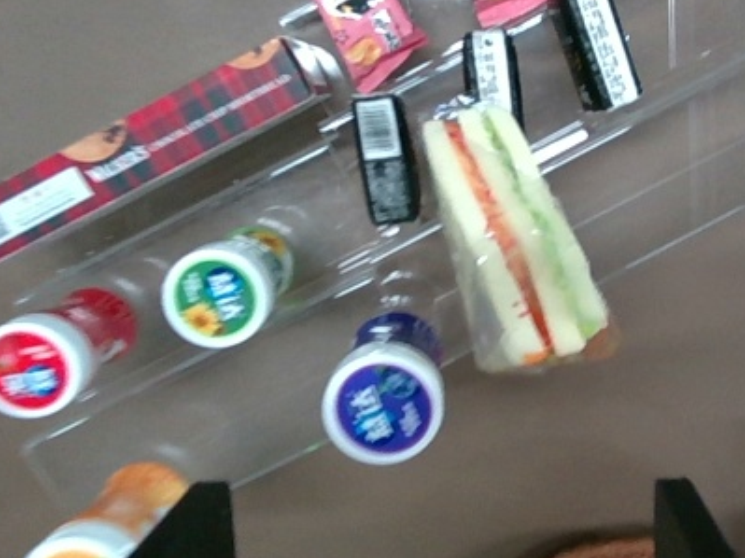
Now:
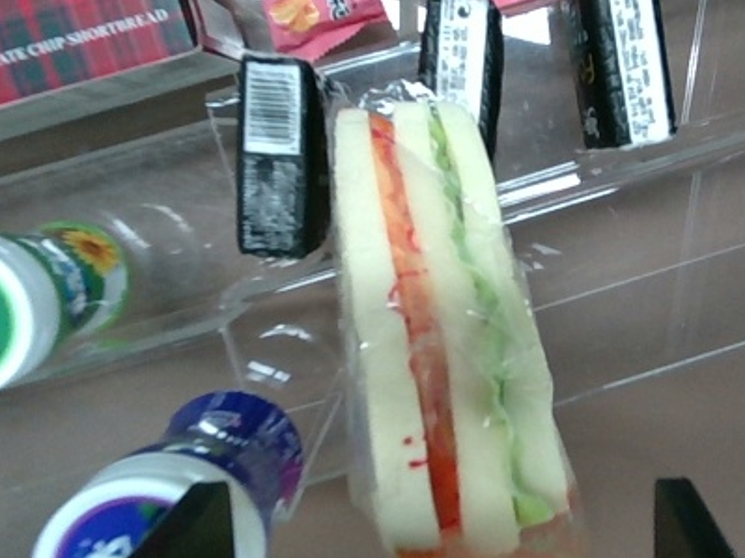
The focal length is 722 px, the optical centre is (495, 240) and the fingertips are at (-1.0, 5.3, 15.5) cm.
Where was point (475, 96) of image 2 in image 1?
[506, 95]
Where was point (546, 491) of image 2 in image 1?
[594, 317]
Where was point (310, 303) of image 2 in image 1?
[416, 252]
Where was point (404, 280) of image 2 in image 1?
[491, 220]
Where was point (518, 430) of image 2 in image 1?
[574, 290]
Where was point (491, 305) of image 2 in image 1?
[545, 225]
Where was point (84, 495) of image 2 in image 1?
[341, 371]
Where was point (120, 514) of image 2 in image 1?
[365, 375]
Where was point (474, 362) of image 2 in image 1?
[542, 259]
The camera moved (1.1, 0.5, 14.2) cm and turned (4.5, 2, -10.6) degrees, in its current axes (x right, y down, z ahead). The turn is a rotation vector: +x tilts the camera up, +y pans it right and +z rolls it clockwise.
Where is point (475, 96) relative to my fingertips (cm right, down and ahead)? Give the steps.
Same point in image 1: (506, 95)
Lens distortion: small
Without the rotation = (506, 95) rotated by (-4.5, -2, 10.6) degrees = (502, 155)
Disparity in y = 155 - 96 = 59 px
Pixels from centre = 155 - 240 = -85 px
Depth = (focal length * move down - pixels from centre * move ahead) / disparity = (722 * 0.5 - (-85) * 14.2) / 59 = (361 - (-1207)) / 59 = 1568 / 59 = 26.6 cm
Right of the camera = (x - centre x) * depth / focal length = (475 - 495) * 26.6 / 722 = -0.7 cm
Down from the camera = (y - centre y) * depth / focal length = (96 - 240) * 26.6 / 722 = -5.3 cm
Offset = (right, down, depth) - fingertips = (-0.7, -5.3, 26.6) - (-1.0, 5.3, 15.5) = (0.3, -10.6, 11.1) cm
Would the fingertips close on that exact spot? no
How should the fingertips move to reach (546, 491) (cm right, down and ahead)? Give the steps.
Same point in image 1: (594, 317)
Lens distortion: small
Without the rotation = (594, 317) rotated by (-4.5, -2, 10.6) degrees = (548, 389)
Disparity in y = 389 - 491 = -102 px
Pixels from centre = 389 - 240 = 149 px
Depth = (focal length * move down - pixels from centre * move ahead) / disparity = (722 * 0.5 - 149 * 14.2) / (-102) = (361 - 2115.8) / (-102) = -1754.8 / (-102) = 17.2 cm
Right of the camera = (x - centre x) * depth / focal length = (546 - 495) * 17.2 / 722 = 1.2 cm
Down from the camera = (y - centre y) * depth / focal length = (491 - 240) * 17.2 / 722 = 6.0 cm
Offset = (right, down, depth) - fingertips = (1.2, 6.0, 17.2) - (-1.0, 5.3, 15.5) = (2.2, 0.7, 1.7) cm
Would the fingertips close on that exact spot? no
